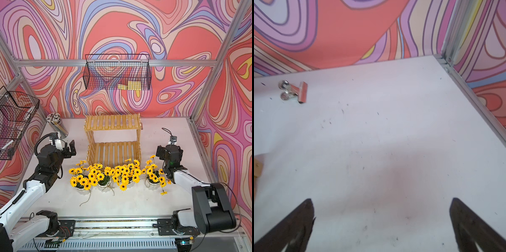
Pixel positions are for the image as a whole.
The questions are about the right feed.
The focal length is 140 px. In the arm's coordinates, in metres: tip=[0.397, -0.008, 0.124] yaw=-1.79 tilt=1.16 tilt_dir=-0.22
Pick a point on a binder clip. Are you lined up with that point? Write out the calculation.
Binder clip: pixel (295, 91)
Going straight down, the gripper lands at: (383, 228)
Offset right in the image ~ -0.203 m
Offset up in the image ~ 0.237 m
Image right, in the arm's axes = (cos(yaw), sin(yaw)) = (cos(-1.79), sin(-1.79)) = (-0.217, -0.976)
Image up, in the arm's axes = (-sin(yaw), cos(yaw)) = (0.976, -0.217)
Move = offset right * image right + offset up * image up = -0.203 * (-0.217, -0.976) + 0.237 * (0.976, -0.217) = (0.275, 0.147) m
Goal = tip + move = (0.397, -0.008) + (0.275, 0.147) = (0.672, 0.139) m
Distance to move = sqrt(0.275**2 + 0.147**2) = 0.312 m
Lined up (within 0.02 m)? 0.312 >= 0.02, so no
